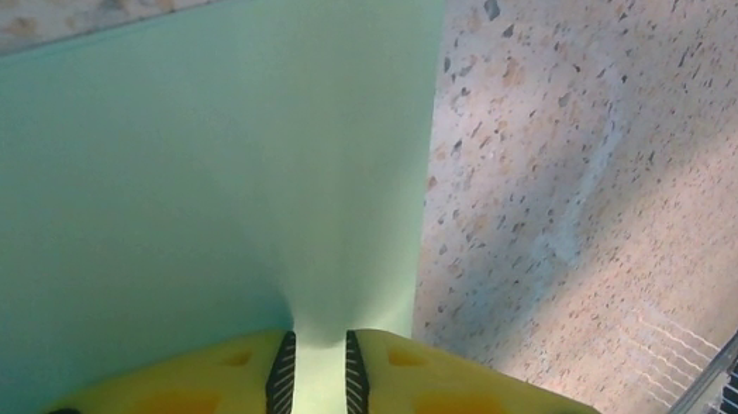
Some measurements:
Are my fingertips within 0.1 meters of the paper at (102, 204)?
Yes.
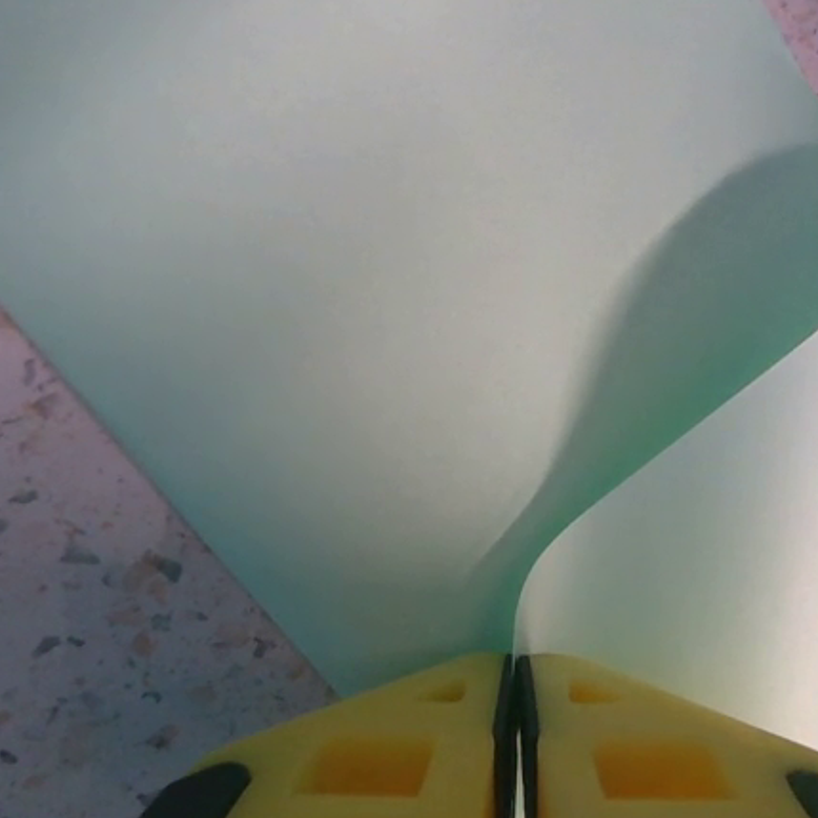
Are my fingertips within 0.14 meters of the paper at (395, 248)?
Yes.
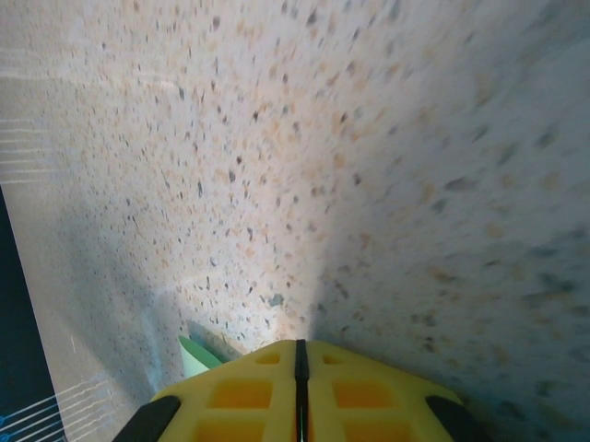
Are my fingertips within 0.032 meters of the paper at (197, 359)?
No.
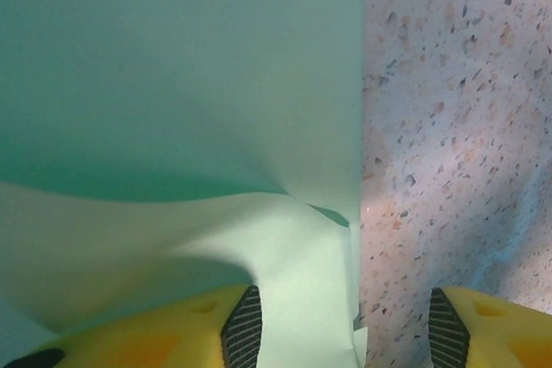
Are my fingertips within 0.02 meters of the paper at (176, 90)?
No.
